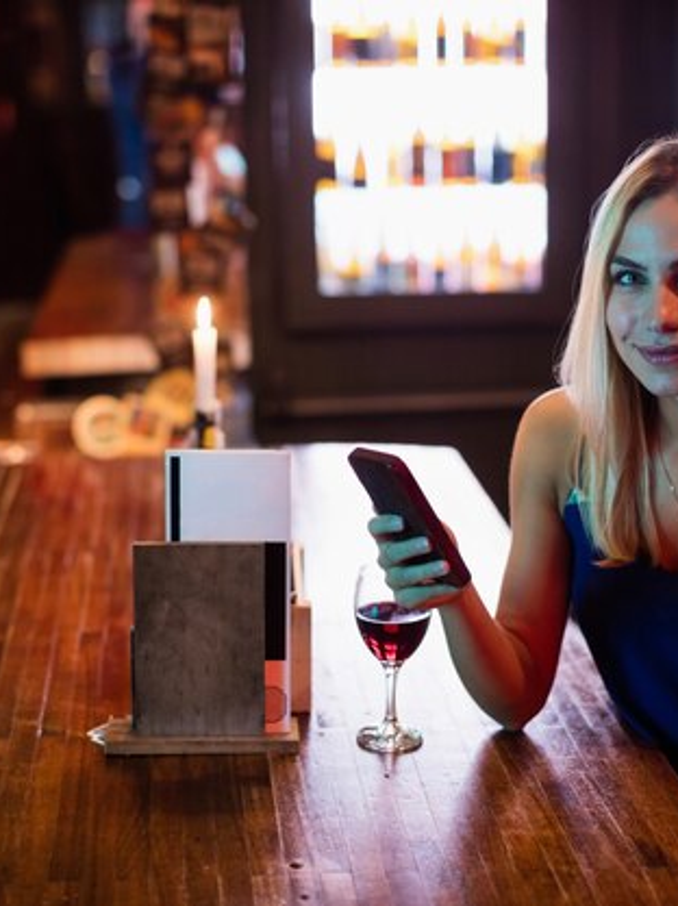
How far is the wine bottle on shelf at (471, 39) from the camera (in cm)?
509.4
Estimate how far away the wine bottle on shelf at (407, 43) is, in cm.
505.1
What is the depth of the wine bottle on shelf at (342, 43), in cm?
500.8
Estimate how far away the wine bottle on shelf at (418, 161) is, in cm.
512.9
